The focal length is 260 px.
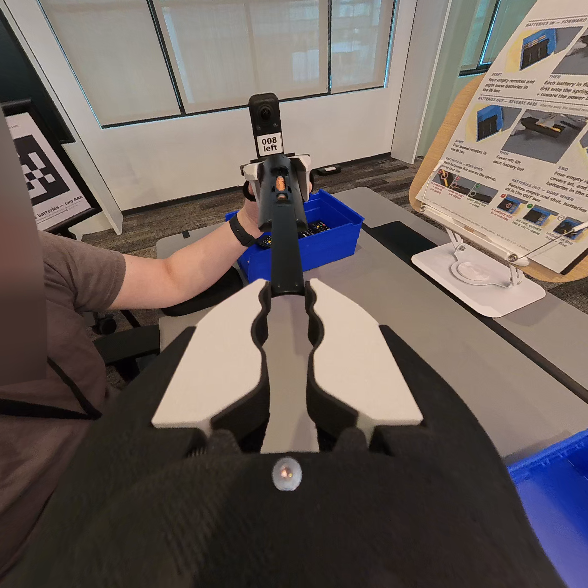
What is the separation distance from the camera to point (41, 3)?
1.752 m

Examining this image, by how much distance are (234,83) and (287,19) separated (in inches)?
27.33

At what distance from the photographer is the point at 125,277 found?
453 millimetres

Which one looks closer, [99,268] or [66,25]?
[99,268]

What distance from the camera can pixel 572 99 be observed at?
1.143ft

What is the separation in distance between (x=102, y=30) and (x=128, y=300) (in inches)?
106.81

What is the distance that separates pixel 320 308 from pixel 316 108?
10.940 ft

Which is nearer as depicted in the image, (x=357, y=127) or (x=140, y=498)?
(x=140, y=498)

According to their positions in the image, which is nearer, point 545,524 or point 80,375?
point 545,524

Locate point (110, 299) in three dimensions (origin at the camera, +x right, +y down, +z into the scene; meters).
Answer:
(-0.324, 0.011, 0.448)

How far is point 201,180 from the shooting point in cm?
273.0

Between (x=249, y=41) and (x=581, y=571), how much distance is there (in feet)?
10.865

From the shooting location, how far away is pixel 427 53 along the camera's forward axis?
2613 mm

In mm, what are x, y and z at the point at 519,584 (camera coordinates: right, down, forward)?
(33, 43, 38)

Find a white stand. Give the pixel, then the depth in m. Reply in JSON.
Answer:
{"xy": [474, 284], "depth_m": 0.546}

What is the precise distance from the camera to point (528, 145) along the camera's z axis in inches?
15.36

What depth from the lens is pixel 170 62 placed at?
2166 millimetres

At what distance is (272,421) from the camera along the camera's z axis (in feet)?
1.245
